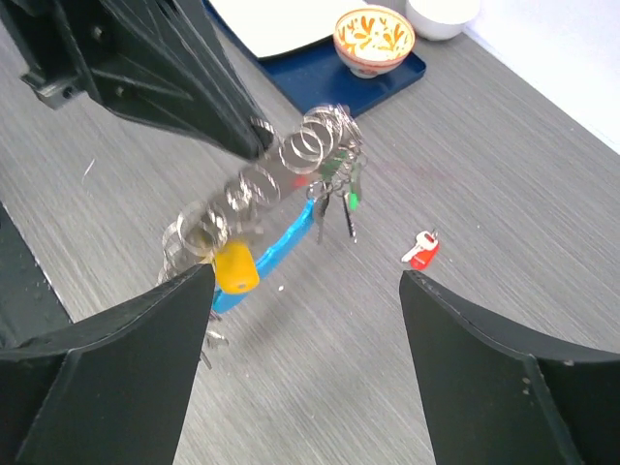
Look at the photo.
* **forward reach from the jaw tips to the yellow tag:** 18 millimetres.
* **fingertip-to-red-capped key near (x=420, y=256) distance:** 324 millimetres.
* **the yellow tag lateral offset from the gripper axis:** Left by 33 millimetres.
